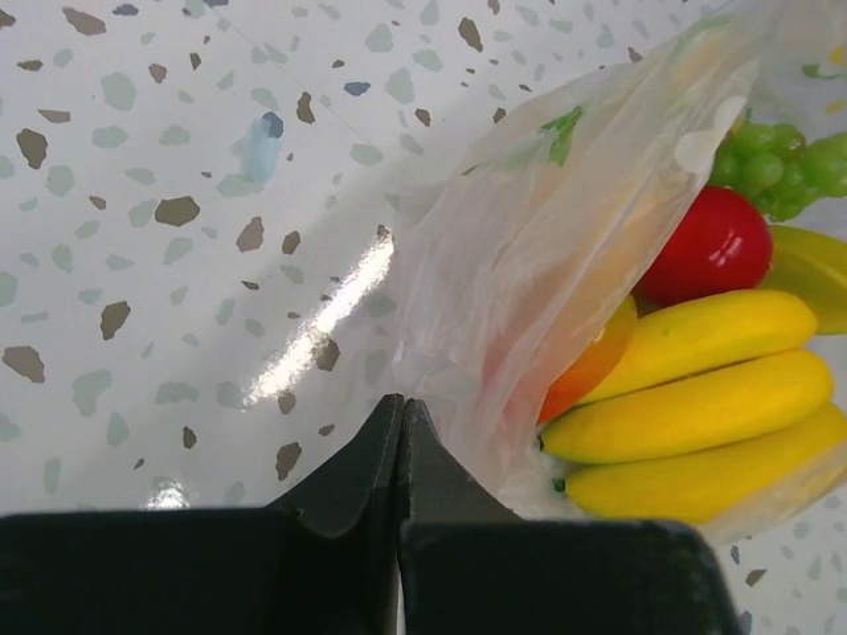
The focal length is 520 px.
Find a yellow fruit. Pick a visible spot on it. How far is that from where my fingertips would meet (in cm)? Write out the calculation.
Where the fingertips would meet: at (403, 407), depth: about 14.8 cm
Yellow fruit: at (755, 397), depth: about 25.0 cm
Forward = object depth - fingertip depth = 25.0 - 14.8 = 10.2 cm
Right of the fingertips: about 16.6 cm
Down from the fingertips: about 1.3 cm
Total distance = sqrt(forward^2 + right^2 + down^2) = sqrt(10.2^2 + 16.6^2 + 1.3^2) = 19.5 cm
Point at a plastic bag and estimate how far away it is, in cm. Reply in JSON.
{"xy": [572, 257], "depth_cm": 17.8}
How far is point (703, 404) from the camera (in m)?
0.252
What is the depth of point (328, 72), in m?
0.302
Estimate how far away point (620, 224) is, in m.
0.173
